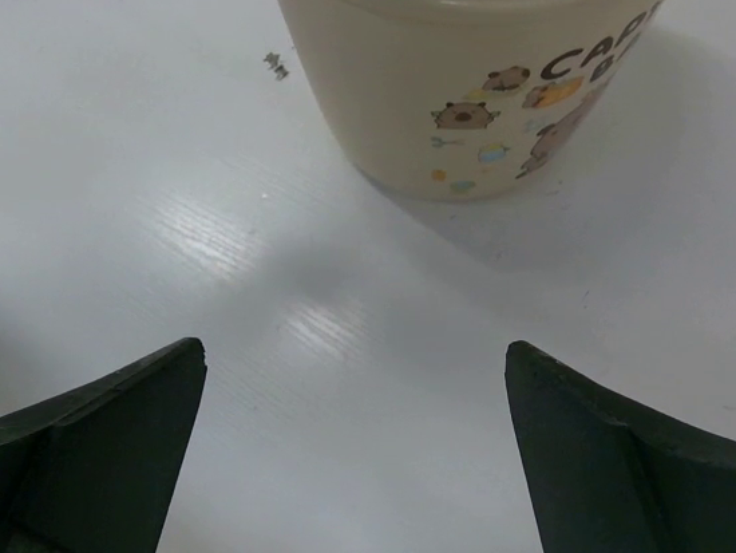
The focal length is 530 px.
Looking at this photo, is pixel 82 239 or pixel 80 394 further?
pixel 82 239

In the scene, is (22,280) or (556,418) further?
(22,280)

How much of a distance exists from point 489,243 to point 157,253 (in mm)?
265

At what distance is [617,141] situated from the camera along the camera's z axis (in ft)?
1.364

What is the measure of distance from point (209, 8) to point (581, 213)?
0.374 meters

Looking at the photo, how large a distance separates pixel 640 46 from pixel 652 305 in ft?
0.724

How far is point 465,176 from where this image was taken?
345 millimetres

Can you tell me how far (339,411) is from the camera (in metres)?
0.383

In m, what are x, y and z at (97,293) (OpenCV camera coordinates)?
(-0.218, 0.014, 0.422)

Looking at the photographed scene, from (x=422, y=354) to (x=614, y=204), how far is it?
18.9 cm

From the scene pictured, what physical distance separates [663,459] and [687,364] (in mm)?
357

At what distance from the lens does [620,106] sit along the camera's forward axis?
16.63 inches

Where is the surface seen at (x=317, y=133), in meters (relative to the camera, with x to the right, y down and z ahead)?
(-0.042, -0.119, 0.440)

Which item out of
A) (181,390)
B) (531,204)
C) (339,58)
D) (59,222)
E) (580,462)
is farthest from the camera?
(59,222)

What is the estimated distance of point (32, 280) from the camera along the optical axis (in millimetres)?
430

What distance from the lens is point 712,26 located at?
0.433m

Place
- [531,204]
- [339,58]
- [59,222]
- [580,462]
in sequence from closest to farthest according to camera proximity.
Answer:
1. [580,462]
2. [339,58]
3. [531,204]
4. [59,222]

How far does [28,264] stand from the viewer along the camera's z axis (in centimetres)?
43.4

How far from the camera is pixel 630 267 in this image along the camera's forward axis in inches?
15.36

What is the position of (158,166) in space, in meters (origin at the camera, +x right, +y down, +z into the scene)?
(-0.177, -0.093, 0.446)

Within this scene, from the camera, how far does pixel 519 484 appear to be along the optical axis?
360mm

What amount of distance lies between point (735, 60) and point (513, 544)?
41.7 centimetres

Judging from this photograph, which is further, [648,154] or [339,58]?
[648,154]
